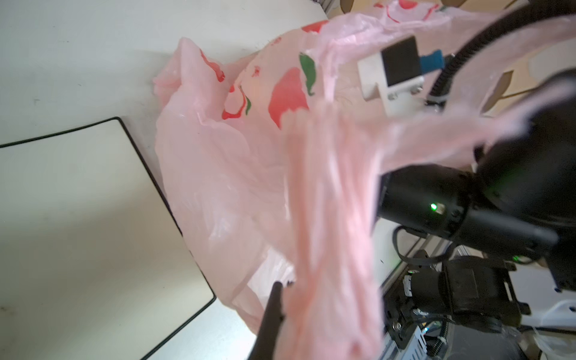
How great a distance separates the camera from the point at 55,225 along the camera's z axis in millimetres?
181

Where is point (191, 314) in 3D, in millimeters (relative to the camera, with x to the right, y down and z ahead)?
(-97, 126, 201)

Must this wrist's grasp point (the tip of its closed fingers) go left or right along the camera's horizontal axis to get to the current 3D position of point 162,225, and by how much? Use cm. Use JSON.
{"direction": "left", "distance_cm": 13.5}

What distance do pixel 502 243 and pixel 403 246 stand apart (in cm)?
31.2

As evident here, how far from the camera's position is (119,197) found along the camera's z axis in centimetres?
20.9

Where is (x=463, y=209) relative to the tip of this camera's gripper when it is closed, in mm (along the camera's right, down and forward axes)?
(128, -31, 51)

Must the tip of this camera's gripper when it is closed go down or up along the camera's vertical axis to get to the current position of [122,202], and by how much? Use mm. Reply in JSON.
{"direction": "up", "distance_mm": 29}

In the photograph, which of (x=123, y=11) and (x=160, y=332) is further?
(x=123, y=11)

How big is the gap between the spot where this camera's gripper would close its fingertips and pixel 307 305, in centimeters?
2.3

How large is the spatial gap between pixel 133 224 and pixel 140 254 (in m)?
0.030

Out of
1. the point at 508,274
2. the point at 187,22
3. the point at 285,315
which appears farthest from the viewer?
the point at 187,22

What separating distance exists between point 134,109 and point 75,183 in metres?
0.106

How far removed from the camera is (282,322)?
0.226ft

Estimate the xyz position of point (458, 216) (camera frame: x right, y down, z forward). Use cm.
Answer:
(12.4, 2.5, 14.6)

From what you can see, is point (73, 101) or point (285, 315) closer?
point (285, 315)

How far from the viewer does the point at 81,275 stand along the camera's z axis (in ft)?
0.584

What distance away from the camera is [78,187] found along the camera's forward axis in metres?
0.197

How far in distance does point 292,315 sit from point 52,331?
22.1 cm

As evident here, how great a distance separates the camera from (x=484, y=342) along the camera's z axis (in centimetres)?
43.7

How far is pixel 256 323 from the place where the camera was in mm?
138

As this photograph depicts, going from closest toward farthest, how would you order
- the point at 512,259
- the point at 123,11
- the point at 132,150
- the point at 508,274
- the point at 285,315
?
the point at 285,315
the point at 512,259
the point at 132,150
the point at 508,274
the point at 123,11

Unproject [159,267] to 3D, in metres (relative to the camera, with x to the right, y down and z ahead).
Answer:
(-0.131, 0.084, 0.204)

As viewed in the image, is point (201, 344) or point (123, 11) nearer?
point (201, 344)

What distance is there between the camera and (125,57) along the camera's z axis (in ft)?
0.903

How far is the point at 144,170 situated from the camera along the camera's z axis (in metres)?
0.227

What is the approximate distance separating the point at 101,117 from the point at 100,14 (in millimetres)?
161

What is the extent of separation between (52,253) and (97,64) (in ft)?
0.708
